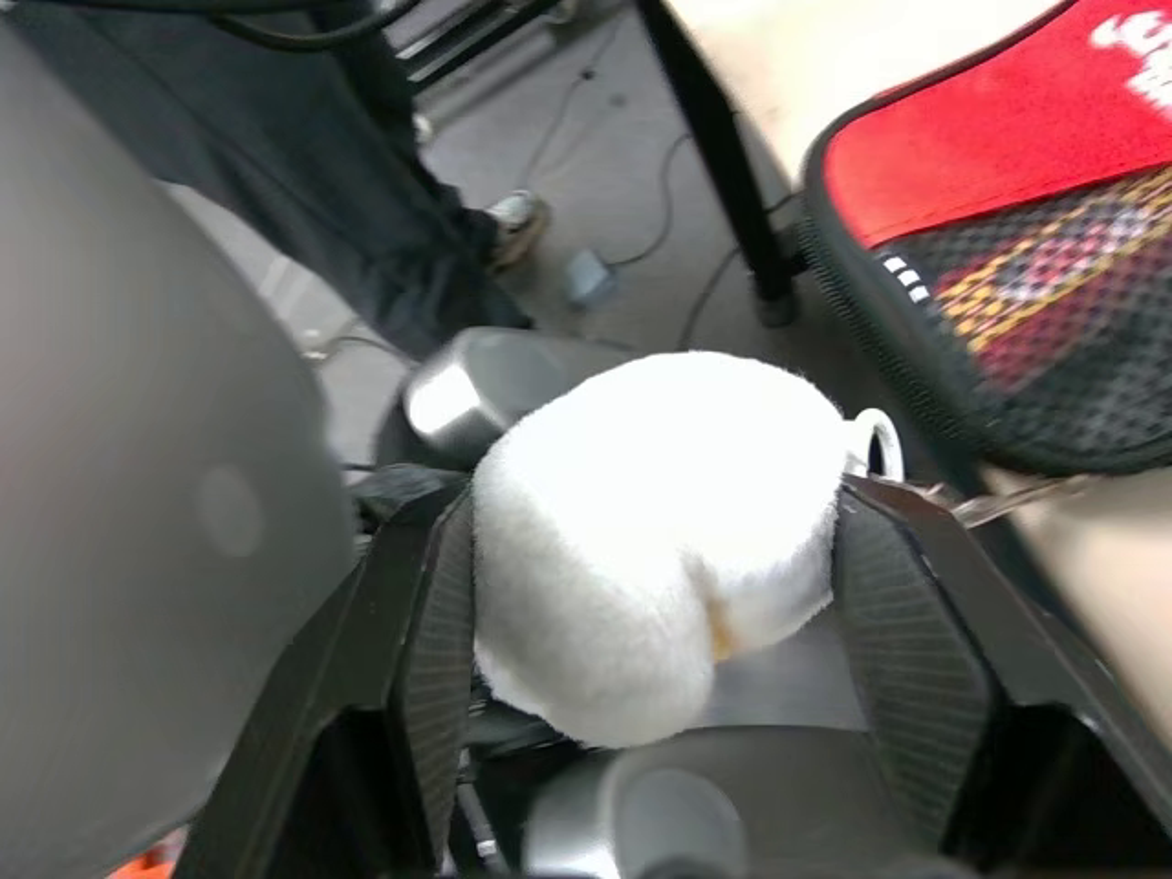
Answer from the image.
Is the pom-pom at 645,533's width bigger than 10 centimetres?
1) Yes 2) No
2) No
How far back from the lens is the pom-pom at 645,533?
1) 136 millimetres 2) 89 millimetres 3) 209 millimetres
2) 89 millimetres
